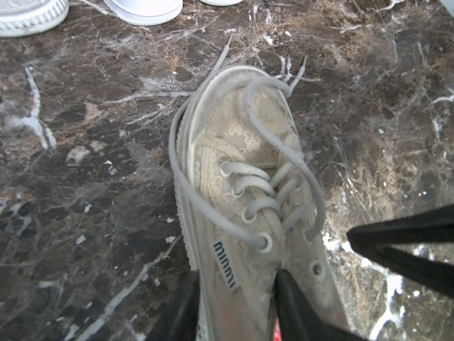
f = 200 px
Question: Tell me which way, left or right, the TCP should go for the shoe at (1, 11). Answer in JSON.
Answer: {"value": "left"}

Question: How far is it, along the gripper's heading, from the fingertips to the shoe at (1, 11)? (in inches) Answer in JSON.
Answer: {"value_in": 4.7}

